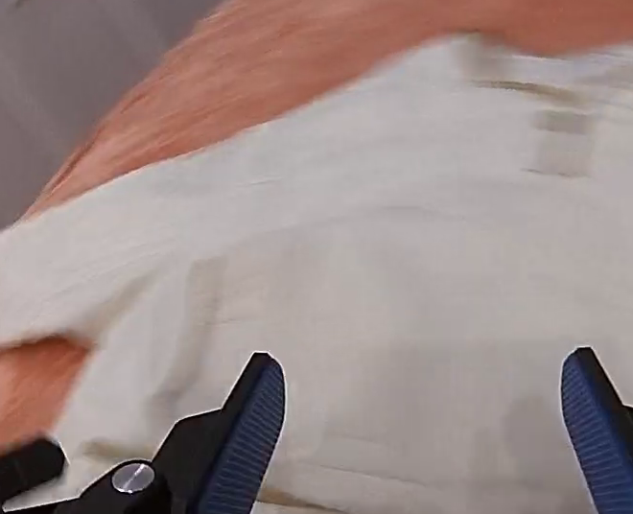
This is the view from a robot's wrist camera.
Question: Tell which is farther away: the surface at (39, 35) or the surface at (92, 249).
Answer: The surface at (39, 35) is deeper.

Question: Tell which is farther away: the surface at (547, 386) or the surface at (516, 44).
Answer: The surface at (516, 44) is deeper.

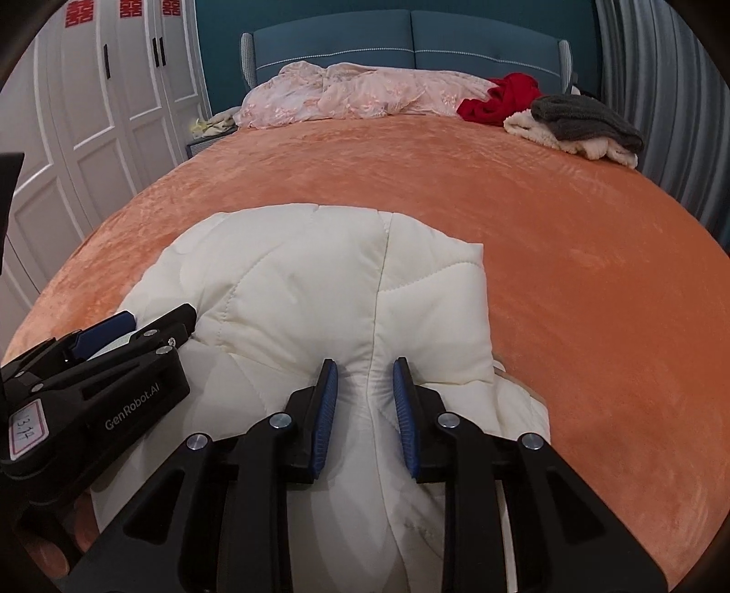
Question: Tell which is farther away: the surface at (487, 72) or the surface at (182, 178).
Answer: The surface at (487, 72) is deeper.

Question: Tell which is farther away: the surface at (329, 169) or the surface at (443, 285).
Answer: The surface at (329, 169) is deeper.

